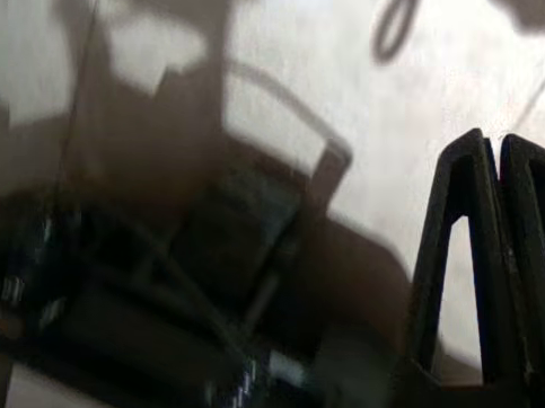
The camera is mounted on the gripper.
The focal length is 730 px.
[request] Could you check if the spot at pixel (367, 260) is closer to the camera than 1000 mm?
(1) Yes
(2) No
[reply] 1
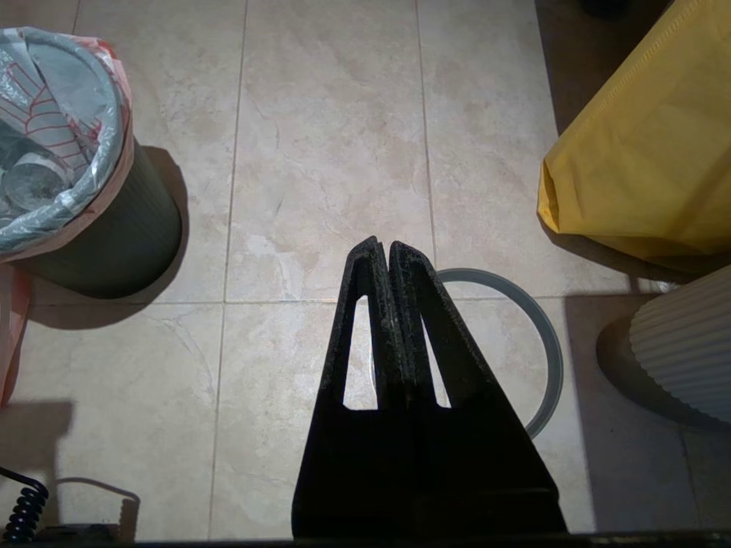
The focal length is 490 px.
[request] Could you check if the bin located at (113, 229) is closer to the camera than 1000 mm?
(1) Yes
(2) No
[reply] 1
